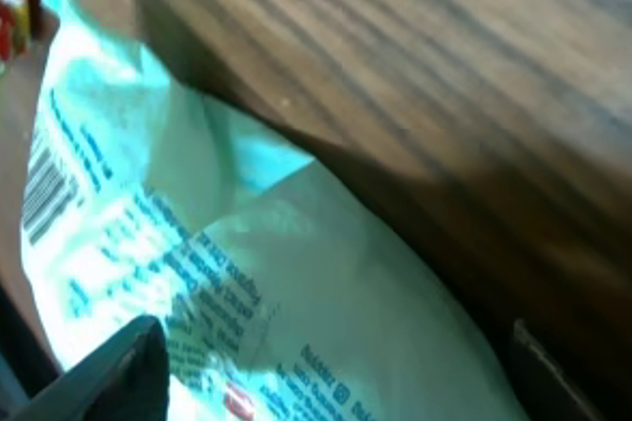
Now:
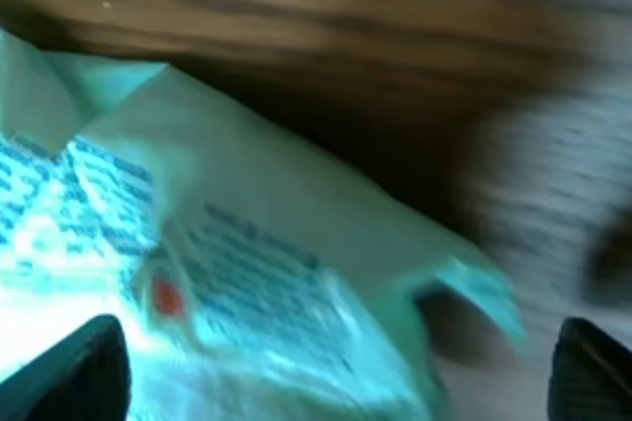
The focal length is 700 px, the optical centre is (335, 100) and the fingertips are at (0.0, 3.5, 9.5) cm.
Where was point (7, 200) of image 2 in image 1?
[128, 253]
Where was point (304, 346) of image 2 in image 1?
out of view
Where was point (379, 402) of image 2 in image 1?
out of view
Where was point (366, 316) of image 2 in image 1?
out of view
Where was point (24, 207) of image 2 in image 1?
[140, 266]
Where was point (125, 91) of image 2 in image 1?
[267, 179]
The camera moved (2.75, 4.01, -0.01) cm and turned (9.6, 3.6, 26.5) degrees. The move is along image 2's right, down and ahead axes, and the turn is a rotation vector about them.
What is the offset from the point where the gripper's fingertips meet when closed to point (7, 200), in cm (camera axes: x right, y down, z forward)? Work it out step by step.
In image 1: (128, 253)
Lens distortion: small
With the camera's turn undone = (128, 253) rotated by (-9.6, -3.6, -26.5) degrees = (192, 477)
Disparity in y = 477 - 200 = 277 px
Pixels from centre = 477 - 100 = 377 px
Depth = (focal length * move down - pixels from centre * move ahead) / disparity = (700 * 4.01 - 377 * (-0.01)) / 277 = (2807 - (-3.77)) / 277 = 2810.77 / 277 = 10.1 cm
Right of the camera = (x - centre x) * depth / focal length = (7 - 335) * 10.1 / 700 = -4.7 cm
Down from the camera = (y - centre y) * depth / focal length = (200 - 100) * 10.1 / 700 = 1.4 cm
From the fingertips = (right, down, depth) - fingertips = (-4.7, 1.4, 10.1) - (0.0, 3.5, 9.5) = (-4.7, -2.1, 0.6) cm
Would closing now pinch that exact spot? maybe
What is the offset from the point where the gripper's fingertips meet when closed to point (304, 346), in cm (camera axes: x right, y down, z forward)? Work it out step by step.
In image 1: out of view, so can't triangulate
Depth by eye ~ 9.4 cm
Right of the camera = (x - centre x) * depth / focal length = (304 - 335) * 9.4 / 700 = -0.4 cm
Down from the camera = (y - centre y) * depth / focal length = (346 - 100) * 9.4 / 700 = 3.3 cm
From the fingertips = (right, down, depth) - fingertips = (-0.4, 3.3, 9.4) - (0.0, 3.5, 9.5) = (-0.4, -0.2, -0.1) cm
Would closing now pinch that exact spot? yes
